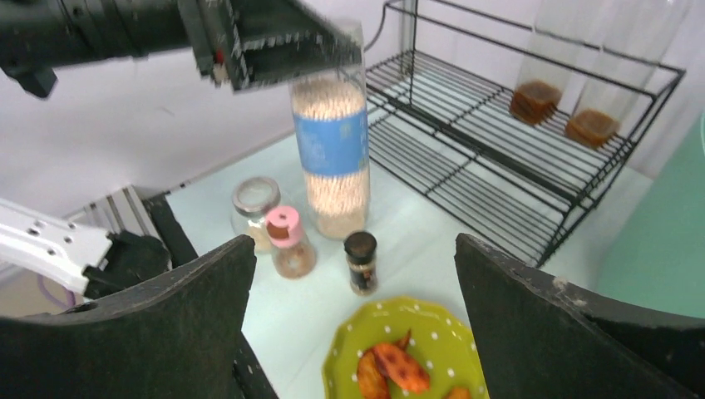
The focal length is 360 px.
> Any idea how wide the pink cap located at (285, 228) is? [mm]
That'd be about 46 millimeters.
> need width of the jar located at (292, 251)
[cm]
It measures about 5 centimeters.
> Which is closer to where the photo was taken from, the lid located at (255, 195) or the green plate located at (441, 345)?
That's the green plate.
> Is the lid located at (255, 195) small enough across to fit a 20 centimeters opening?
yes
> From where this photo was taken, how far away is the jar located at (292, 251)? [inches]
About 20 inches.
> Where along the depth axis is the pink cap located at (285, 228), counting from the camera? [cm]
Roughly 47 centimeters from the viewpoint.
